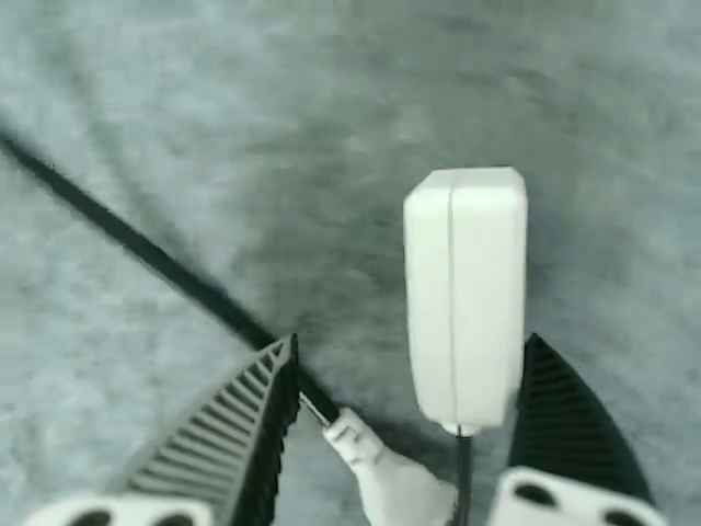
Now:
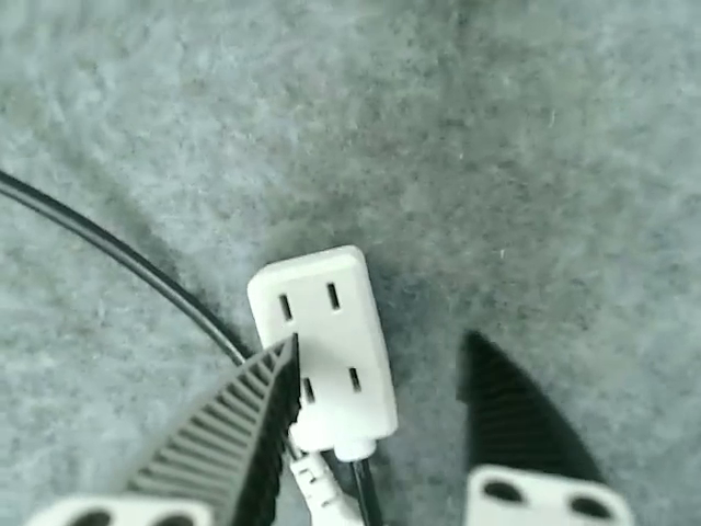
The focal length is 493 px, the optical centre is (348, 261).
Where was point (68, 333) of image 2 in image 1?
[13, 292]
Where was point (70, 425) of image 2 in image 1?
[29, 391]
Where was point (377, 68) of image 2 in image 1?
out of view
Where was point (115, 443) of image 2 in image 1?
[81, 409]
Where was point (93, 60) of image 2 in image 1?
out of view
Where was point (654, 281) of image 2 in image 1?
out of view
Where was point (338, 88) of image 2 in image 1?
out of view
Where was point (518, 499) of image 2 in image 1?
on the gripper
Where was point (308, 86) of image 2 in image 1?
out of view
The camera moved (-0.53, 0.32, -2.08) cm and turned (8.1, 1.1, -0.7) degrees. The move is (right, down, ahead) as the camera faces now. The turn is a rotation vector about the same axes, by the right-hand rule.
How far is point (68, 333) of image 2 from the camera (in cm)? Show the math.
Match in image 1: (13, 292)
Lens distortion: small
With the camera's turn undone = (13, 292) rotated by (-8.1, -1.1, 0.7) degrees = (-8, 360)
Parallax in x = -8 - 68 = -76 px
Pixels from centre = -8 - 348 = -356 px
Depth = (focal length * move right - pixels from centre * move ahead) / parallax = (493 * (-0.53) - (-356) * (-2.08)) / (-76) = (-261.29 - 740.48) / (-76) = -1001.77 / (-76) = 13.2 cm
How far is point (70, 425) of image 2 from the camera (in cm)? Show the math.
Match in image 1: (29, 391)
Lens distortion: small
With the camera's turn undone = (29, 391) rotated by (-8.1, -1.1, 0.7) degrees = (-3, 467)
Parallax in x = -3 - 70 = -73 px
Pixels from centre = -3 - 348 = -351 px
Depth = (focal length * move right - pixels from centre * move ahead) / parallax = (493 * (-0.53) - (-351) * (-2.08)) / (-73) = (-261.29 - 730.08) / (-73) = -991.37 / (-73) = 13.6 cm
